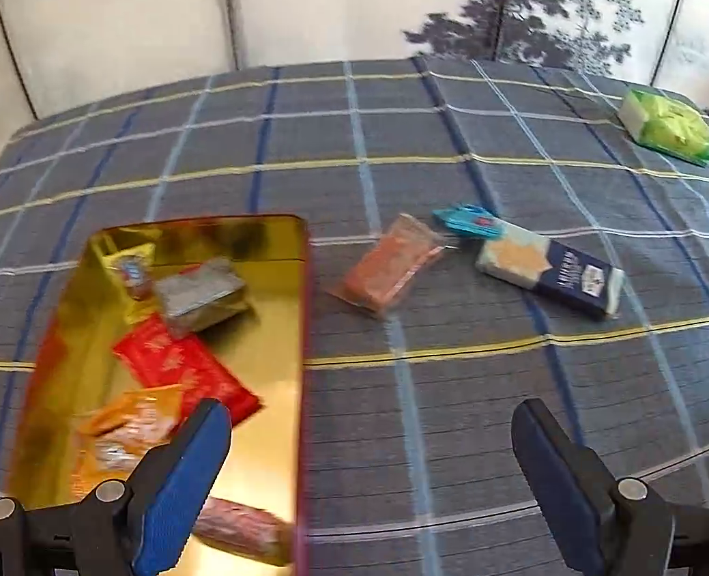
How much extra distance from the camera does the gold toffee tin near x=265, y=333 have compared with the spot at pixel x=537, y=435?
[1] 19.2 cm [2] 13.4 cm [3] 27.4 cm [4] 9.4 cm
1
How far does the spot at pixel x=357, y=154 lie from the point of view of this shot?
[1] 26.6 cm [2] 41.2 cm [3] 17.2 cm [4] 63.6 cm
2
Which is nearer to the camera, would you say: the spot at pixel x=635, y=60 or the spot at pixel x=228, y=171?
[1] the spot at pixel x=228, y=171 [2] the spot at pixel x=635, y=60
1
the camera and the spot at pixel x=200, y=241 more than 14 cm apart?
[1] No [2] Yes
2
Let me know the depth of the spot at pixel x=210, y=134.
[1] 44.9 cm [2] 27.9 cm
1
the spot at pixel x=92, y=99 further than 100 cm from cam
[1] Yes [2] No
2
